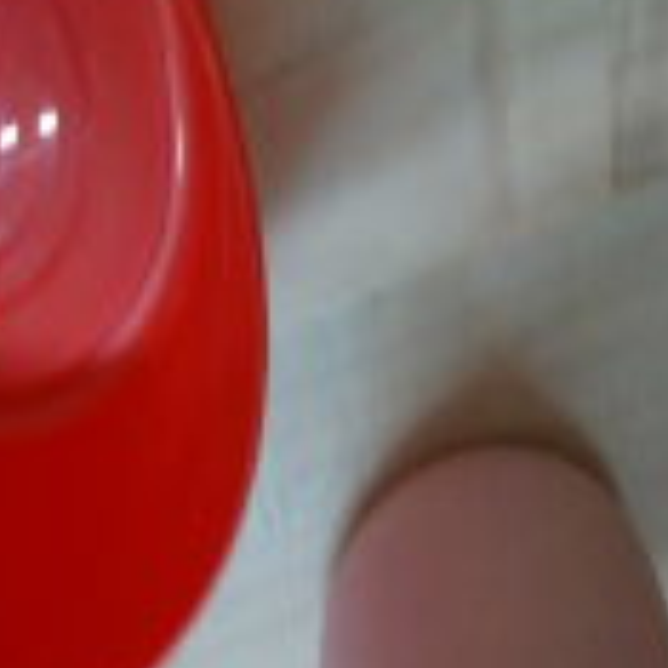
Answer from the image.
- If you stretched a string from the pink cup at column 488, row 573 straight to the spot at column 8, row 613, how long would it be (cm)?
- Roughly 7.6 cm
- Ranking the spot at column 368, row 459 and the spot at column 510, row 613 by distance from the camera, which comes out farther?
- The spot at column 368, row 459
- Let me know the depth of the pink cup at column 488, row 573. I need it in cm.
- Roughly 12.1 cm
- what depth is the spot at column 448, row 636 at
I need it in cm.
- Roughly 11.8 cm
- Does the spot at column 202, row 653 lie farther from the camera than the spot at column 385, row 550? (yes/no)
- Yes
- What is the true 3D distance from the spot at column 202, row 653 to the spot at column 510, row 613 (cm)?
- Roughly 7.6 cm
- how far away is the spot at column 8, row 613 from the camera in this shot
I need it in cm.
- Roughly 10.5 cm
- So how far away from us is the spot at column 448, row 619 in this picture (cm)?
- Roughly 11.9 cm
